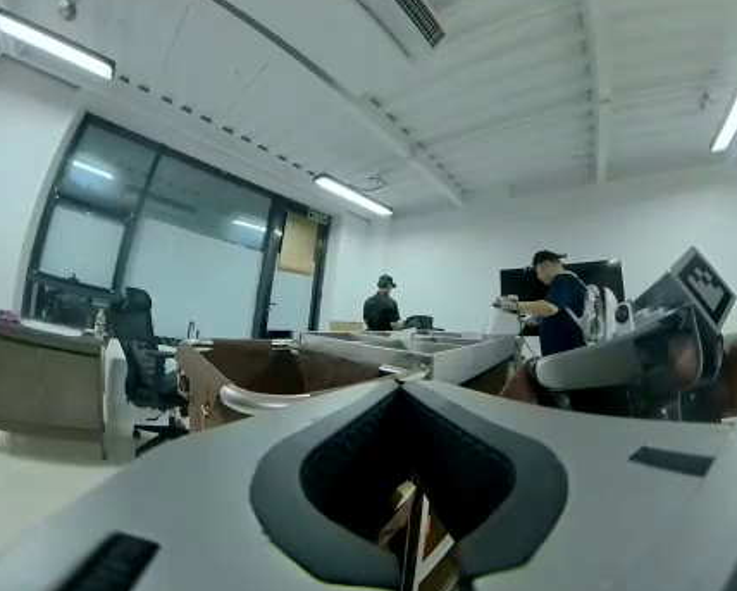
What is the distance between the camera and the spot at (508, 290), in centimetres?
Around 298.0 centimetres.

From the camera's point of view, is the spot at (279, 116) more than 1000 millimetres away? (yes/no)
Yes.

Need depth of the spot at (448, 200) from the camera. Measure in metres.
Around 3.728 metres.

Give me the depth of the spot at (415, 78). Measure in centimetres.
Around 165.3 centimetres.

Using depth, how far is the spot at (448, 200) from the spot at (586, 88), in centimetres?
Around 251.9 centimetres.

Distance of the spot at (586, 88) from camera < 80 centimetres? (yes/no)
No.

